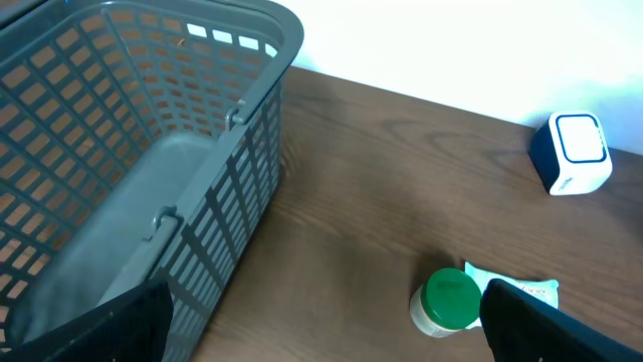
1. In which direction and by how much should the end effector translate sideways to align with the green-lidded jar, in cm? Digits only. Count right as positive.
+14.0
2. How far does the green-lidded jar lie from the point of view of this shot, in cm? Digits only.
37.3
